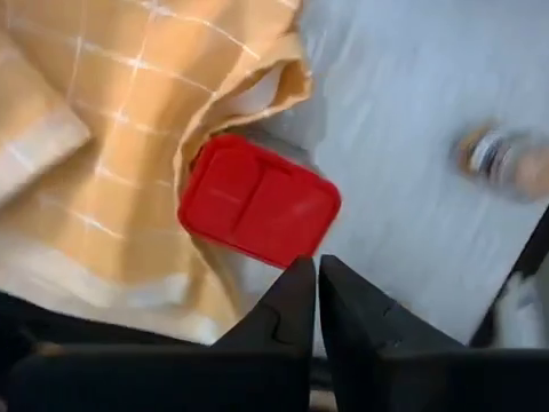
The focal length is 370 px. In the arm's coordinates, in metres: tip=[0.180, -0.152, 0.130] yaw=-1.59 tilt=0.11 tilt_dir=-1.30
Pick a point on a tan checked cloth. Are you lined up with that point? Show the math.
Tan checked cloth: pixel (85, 247)
Spot straight below the gripper: (296, 216)
Error right in the image ≈ -0.116 m
Error up in the image ≈ -0.034 m
Image right, in the arm's axes = (cos(yaw), sin(yaw)) = (cos(-1.59), sin(-1.59)) = (-0.019, -1.000)
Image up, in the arm's axes = (-sin(yaw), cos(yaw)) = (1.000, -0.019)
Move = error right × image right + error up × image up = -0.116 × (-0.019, -1.000) + (-0.034) × (1.000, -0.019) = (-0.032, 0.117) m
New position = tip + move = (0.180, -0.152) + (-0.032, 0.117) = (0.148, -0.035) m
Length of the move = √((-0.032)² + 0.117²) = 0.121 m
Lined up (within 0.02 m)? 0.121 ≥ 0.02, so no
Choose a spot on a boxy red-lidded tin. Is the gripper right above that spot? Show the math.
Boxy red-lidded tin: pixel (261, 205)
Spot straight below the gripper: (296, 216)
Error right in the image ≈ -0.014 m
Error up in the image ≈ 0.006 m
Image right, in the arm's axes = (cos(yaw), sin(yaw)) = (cos(-1.59), sin(-1.59)) = (-0.019, -1.000)
Image up, in the arm's axes = (-sin(yaw), cos(yaw)) = (1.000, -0.019)
Move = error right × image right + error up × image up = -0.014 × (-0.019, -1.000) + 0.006 × (1.000, -0.019) = (0.006, 0.014) m
New position = tip + move = (0.180, -0.152) + (0.006, 0.014) = (0.186, -0.138) m
Length of the move = √(0.006² + 0.014²) = 0.015 m
Lined up (within 0.02 m)? 0.015 < 0.02, so yes
